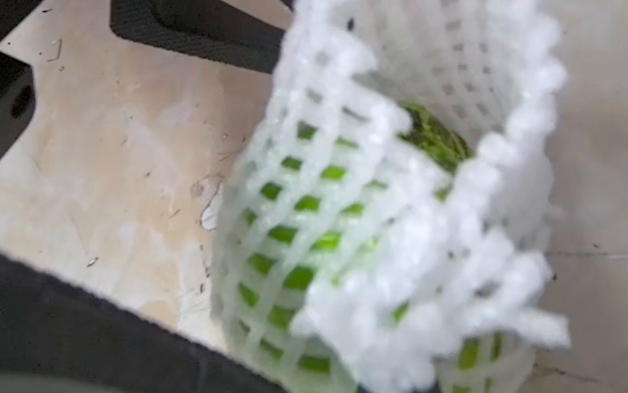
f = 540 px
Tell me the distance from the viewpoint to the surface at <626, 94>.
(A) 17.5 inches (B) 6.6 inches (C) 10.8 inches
(B) 6.6 inches
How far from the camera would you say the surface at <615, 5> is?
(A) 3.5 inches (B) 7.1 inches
(B) 7.1 inches
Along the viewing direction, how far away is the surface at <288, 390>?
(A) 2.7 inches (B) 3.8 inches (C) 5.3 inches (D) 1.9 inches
(B) 3.8 inches
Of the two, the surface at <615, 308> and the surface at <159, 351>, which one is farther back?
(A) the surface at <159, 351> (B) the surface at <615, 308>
(B) the surface at <615, 308>
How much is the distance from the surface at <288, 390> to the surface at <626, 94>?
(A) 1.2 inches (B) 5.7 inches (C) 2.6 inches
(B) 5.7 inches
